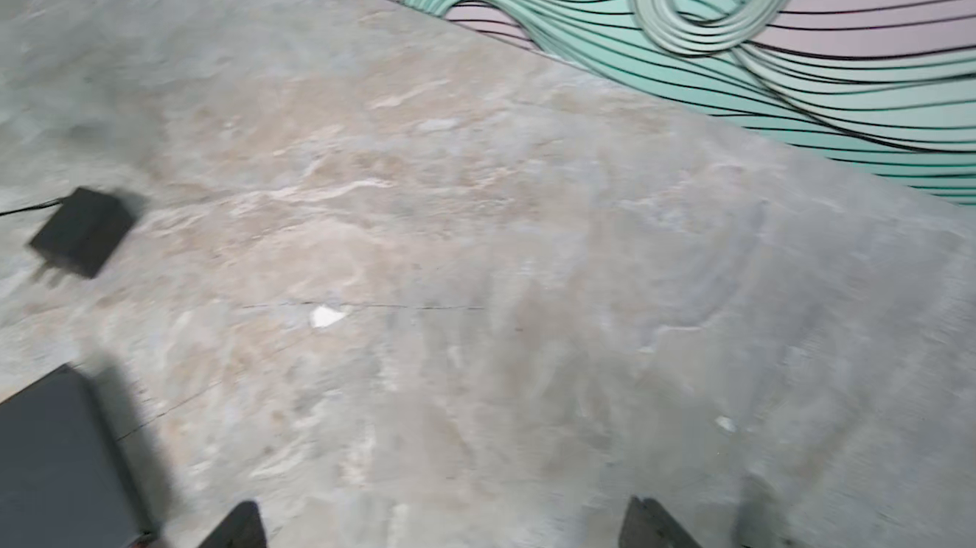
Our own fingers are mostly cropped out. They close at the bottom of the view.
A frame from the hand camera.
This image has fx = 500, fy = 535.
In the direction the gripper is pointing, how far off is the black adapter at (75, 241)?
Something like 0.221 m.
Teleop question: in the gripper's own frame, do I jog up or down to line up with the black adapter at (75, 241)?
It's down.
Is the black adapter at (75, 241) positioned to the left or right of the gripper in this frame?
It's left for the black adapter at (75, 241).
